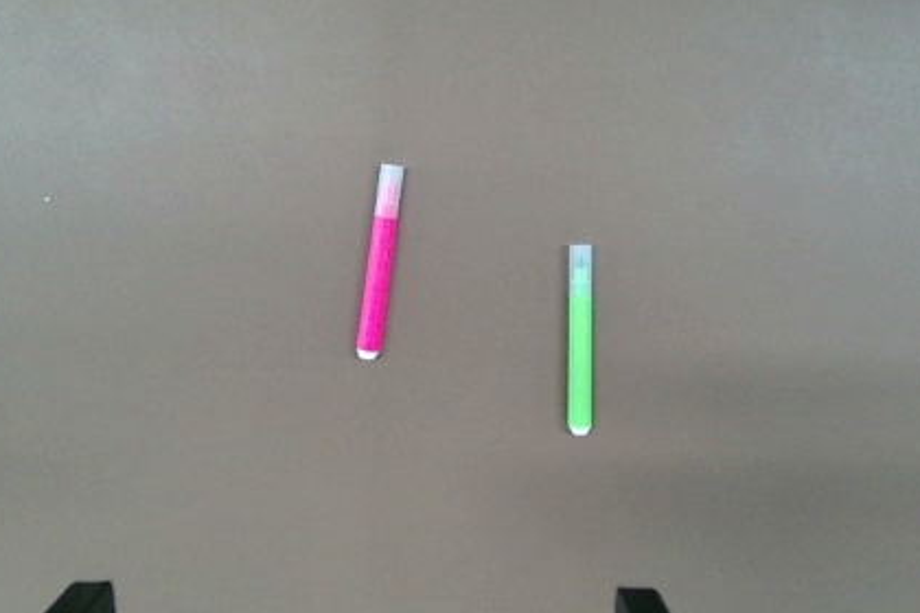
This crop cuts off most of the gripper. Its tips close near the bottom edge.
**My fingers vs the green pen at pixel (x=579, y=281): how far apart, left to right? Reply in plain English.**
Estimate: 4.6 inches to the right.

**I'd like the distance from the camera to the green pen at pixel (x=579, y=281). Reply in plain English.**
22.8 inches, roughly.

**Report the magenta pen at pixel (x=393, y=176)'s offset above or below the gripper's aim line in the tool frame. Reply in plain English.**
It's 3.8 inches up in the gripper's frame.

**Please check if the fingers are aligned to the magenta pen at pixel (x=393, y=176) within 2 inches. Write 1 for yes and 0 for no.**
0

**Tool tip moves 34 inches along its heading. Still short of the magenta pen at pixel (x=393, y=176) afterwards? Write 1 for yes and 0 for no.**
0

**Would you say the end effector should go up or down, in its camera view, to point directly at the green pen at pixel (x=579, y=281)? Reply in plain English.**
Shift up.

